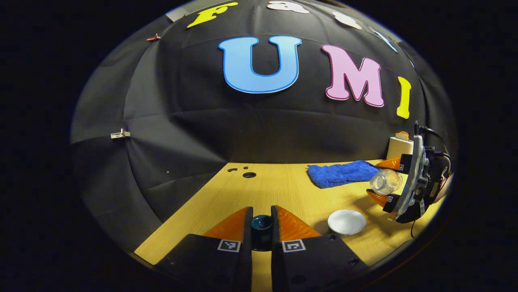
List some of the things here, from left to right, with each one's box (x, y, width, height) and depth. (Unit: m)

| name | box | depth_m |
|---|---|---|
| blue letter U | [219, 36, 83, 57] | 0.414 |
| blue cloth | [308, 161, 71, 28] | 0.414 |

